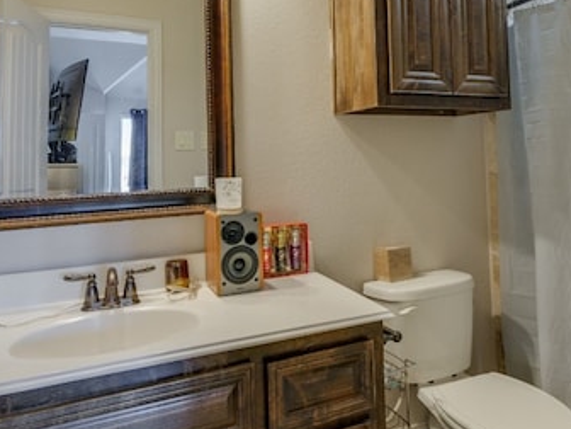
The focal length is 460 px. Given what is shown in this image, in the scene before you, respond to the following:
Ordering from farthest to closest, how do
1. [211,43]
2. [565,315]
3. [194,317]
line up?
[565,315], [211,43], [194,317]

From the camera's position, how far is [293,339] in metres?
1.09

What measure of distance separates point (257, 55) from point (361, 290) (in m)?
0.93

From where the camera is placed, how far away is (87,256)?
1.39 metres

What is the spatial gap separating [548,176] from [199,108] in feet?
4.39

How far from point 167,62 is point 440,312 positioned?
4.24ft

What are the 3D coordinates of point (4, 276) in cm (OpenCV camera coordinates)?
(-75, 16, 129)

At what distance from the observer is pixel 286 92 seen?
5.13 feet

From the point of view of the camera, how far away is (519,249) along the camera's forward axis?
6.18 feet

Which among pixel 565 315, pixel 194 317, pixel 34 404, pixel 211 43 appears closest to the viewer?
pixel 34 404

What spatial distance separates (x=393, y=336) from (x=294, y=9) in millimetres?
1122

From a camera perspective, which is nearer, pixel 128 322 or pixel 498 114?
pixel 128 322

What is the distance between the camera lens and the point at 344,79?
1.56 m

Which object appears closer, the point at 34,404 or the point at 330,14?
the point at 34,404

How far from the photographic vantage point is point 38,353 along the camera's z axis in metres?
1.18

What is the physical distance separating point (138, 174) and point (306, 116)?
60cm

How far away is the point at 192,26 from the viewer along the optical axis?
1.42 m

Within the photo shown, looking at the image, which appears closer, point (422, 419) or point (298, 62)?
point (298, 62)

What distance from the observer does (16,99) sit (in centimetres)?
128

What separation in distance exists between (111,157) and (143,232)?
248 millimetres

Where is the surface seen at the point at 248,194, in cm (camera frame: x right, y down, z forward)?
(-12, -7, 156)

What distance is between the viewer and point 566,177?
1.65 m

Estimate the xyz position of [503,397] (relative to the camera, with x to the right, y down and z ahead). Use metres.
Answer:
(0.71, 0.58, 1.52)
